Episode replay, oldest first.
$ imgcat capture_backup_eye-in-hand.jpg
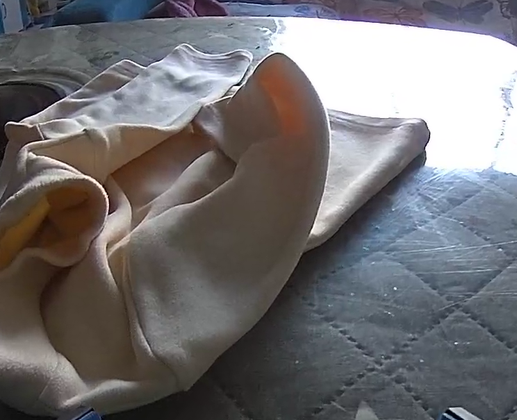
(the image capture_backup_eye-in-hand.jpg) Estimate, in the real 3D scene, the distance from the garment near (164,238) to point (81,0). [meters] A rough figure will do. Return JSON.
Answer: {"answer_m": 1.49}
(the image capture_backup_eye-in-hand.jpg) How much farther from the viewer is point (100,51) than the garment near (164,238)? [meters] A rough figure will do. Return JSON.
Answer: {"answer_m": 0.34}
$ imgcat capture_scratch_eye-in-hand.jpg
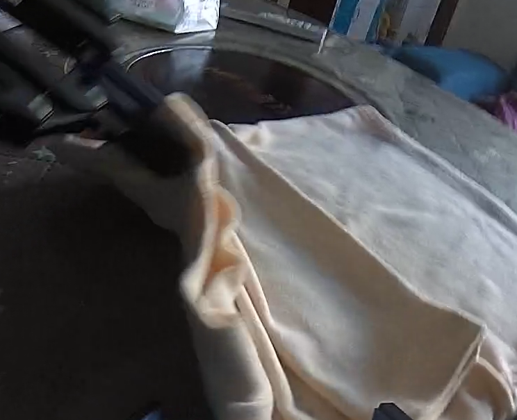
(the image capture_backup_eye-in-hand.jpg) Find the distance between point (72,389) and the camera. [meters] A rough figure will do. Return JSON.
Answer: {"answer_m": 0.16}
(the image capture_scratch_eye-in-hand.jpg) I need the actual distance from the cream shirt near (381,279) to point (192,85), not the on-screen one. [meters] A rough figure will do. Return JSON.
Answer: {"answer_m": 0.29}
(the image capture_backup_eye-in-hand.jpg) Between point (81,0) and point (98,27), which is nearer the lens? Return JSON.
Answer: {"answer": "point (98,27)"}
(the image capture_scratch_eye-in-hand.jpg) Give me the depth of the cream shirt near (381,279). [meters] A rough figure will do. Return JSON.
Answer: {"answer_m": 0.24}
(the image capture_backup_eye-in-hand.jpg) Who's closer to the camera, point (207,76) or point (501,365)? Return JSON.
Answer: {"answer": "point (501,365)"}
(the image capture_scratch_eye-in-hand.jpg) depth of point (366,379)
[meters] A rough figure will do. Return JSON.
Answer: {"answer_m": 0.20}
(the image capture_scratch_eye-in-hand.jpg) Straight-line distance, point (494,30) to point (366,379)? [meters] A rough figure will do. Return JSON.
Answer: {"answer_m": 2.11}
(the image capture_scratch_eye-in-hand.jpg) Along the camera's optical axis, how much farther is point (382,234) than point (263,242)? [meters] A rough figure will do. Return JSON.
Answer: {"answer_m": 0.05}
